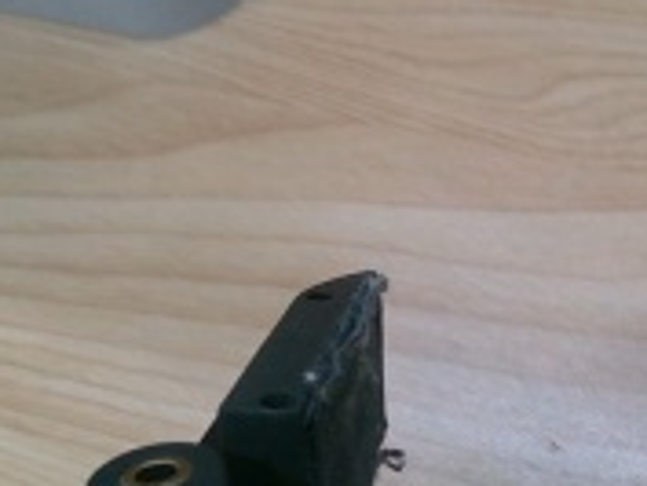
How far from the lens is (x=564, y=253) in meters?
0.14

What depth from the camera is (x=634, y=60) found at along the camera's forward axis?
0.17m

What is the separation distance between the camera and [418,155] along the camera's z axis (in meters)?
0.17

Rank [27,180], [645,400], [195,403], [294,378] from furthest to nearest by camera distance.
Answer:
[27,180]
[195,403]
[645,400]
[294,378]

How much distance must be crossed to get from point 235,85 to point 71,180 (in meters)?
0.04

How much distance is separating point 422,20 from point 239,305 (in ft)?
0.28

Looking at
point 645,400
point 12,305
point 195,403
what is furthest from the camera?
point 12,305

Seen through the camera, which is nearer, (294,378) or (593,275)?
(294,378)

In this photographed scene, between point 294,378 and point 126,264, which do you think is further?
point 126,264

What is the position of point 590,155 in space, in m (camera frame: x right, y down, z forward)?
(0.054, -0.018, 0.158)

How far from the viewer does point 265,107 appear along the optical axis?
7.34 inches

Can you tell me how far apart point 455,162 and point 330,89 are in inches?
1.47

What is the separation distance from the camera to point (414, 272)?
15.0 centimetres

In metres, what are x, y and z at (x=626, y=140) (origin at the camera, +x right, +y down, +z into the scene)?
(0.062, -0.022, 0.158)

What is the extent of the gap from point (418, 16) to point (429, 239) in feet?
0.22

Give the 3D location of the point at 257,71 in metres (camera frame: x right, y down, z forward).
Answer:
(-0.014, -0.039, 0.195)

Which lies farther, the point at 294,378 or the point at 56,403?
the point at 56,403

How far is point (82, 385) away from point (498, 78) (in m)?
0.10

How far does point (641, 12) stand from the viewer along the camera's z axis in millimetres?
181

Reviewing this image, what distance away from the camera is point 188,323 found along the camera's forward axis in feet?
0.51

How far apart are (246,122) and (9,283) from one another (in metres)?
0.06

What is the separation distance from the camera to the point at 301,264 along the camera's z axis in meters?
0.16

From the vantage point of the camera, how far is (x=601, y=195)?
15.1 cm
